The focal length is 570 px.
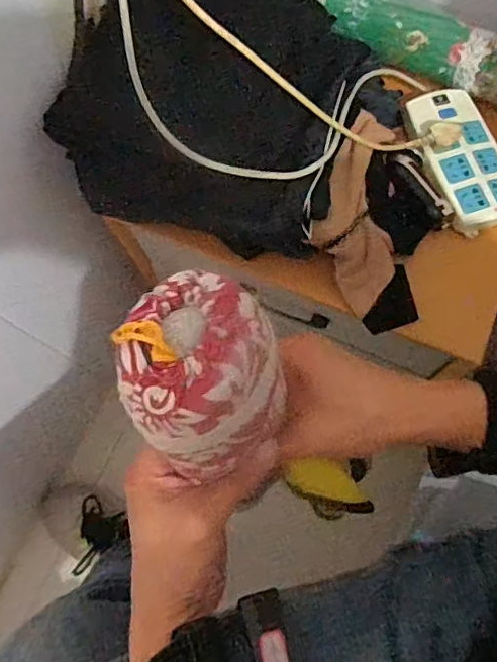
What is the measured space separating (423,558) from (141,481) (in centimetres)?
23.8

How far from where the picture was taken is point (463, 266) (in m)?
0.647

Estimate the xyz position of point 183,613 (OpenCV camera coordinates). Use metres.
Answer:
(-0.039, 0.172, 0.380)

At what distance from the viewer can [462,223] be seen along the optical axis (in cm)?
64.5

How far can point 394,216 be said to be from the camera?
0.656 metres

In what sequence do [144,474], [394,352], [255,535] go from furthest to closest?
[394,352]
[255,535]
[144,474]

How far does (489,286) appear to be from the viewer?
64.4 cm

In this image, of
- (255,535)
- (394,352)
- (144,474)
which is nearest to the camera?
(144,474)

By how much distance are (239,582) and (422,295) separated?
354 millimetres

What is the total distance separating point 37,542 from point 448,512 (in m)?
0.733

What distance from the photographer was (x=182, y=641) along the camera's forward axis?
0.376m

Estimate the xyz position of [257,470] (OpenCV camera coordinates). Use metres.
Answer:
(0.007, 0.091, 0.394)

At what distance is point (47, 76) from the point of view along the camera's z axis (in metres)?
0.551

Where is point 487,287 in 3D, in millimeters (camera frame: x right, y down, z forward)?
(282, -54, 644)

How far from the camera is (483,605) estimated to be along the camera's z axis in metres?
0.428

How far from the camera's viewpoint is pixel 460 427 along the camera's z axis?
0.377 meters

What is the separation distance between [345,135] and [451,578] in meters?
0.433

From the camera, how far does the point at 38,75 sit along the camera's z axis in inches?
21.47

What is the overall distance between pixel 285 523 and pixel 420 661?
202mm

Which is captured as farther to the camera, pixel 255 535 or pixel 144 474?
pixel 255 535

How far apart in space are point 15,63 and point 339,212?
0.346 meters

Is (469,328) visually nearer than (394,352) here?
Yes

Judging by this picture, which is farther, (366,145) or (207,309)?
(366,145)
